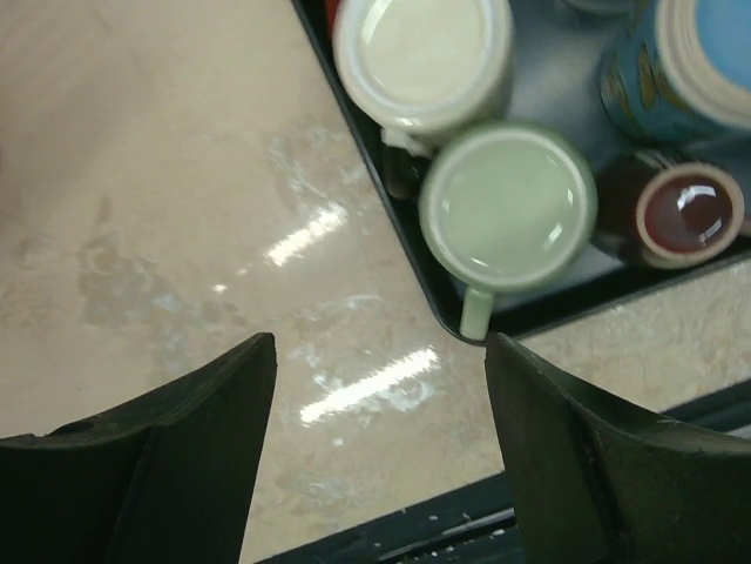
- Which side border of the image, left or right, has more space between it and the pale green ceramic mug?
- left
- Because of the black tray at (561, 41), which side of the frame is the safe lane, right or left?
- left
